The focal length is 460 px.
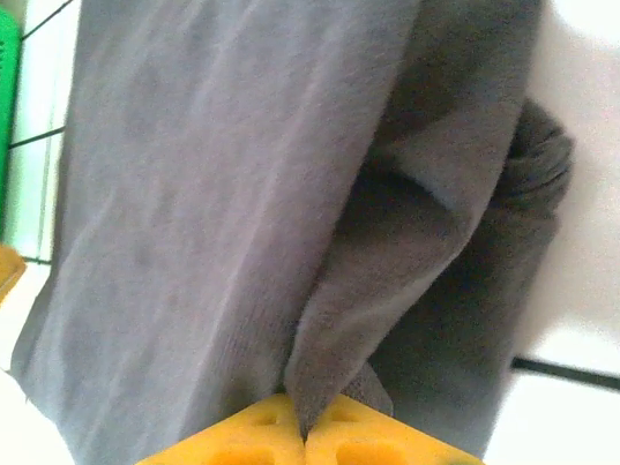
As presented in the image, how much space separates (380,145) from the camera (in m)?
0.11

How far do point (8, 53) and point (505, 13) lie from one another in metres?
0.44

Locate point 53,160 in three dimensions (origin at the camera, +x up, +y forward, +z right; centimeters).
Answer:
(5.4, 34.0, -19.5)

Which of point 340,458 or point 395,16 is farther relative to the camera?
point 395,16

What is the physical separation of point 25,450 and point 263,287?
0.35 m

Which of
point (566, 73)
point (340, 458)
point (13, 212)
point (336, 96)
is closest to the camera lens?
point (340, 458)

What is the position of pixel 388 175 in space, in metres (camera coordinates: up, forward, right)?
(0.014, 0.112, 0.019)

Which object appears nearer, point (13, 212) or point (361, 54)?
point (361, 54)

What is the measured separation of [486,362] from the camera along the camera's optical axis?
11.7cm

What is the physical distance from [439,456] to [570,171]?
79mm

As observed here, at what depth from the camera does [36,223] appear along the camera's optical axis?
0.35 meters

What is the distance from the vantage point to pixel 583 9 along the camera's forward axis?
0.11m

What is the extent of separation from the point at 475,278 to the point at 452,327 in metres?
0.01

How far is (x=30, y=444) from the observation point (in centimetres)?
32.4

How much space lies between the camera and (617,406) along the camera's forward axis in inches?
3.96

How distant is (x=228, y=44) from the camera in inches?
5.62

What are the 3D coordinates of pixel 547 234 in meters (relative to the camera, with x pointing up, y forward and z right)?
(-0.001, 0.112, 0.058)

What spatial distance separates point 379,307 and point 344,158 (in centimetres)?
3.1

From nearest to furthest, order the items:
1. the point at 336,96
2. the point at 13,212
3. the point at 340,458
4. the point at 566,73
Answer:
the point at 340,458 < the point at 336,96 < the point at 566,73 < the point at 13,212

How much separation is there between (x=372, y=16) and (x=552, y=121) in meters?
0.05

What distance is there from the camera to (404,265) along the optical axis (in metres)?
0.10

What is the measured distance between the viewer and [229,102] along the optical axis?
0.14 meters

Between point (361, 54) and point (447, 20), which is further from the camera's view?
point (447, 20)
